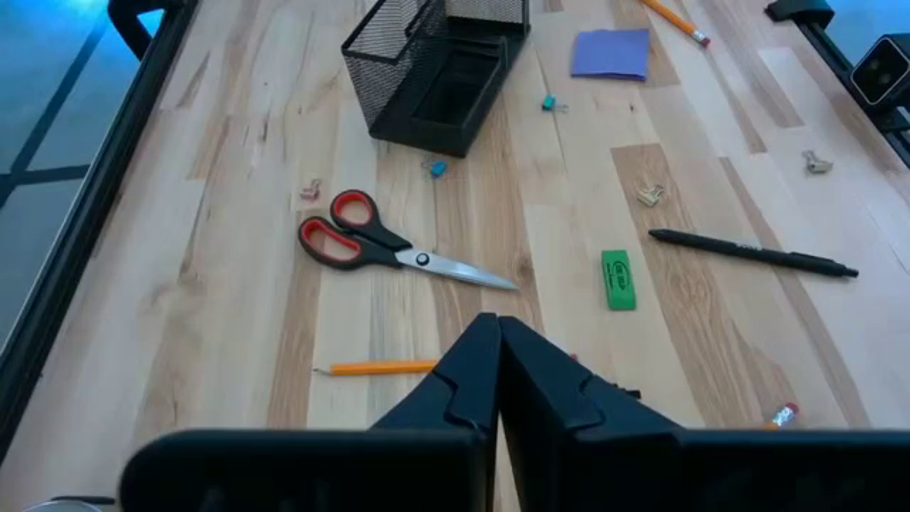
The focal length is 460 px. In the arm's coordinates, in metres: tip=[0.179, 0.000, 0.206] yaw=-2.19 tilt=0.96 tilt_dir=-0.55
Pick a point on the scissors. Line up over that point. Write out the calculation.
Scissors: pixel (378, 245)
Spot straight below the gripper: (509, 486)
Offset right in the picture ~ -0.099 m
Offset up in the picture ~ 0.186 m
Picture right, in the arm's axes = (cos(yaw), sin(yaw)) = (cos(-2.19), sin(-2.19)) = (-0.580, -0.814)
Picture up, in the arm's axes = (-sin(yaw), cos(yaw)) = (0.814, -0.580)
Move = offset right * picture right + offset up * picture up = -0.099 * (-0.580, -0.814) + 0.186 * (0.814, -0.580) = (0.209, -0.027) m
Goal = tip + move = (0.179, 0.000) + (0.209, -0.027) = (0.388, -0.027) m
Distance to move = sqrt(0.209**2 + (-0.027)**2) = 0.211 m
Lined up to begin with (within 0.02 m)? 0.211 >= 0.02, so no
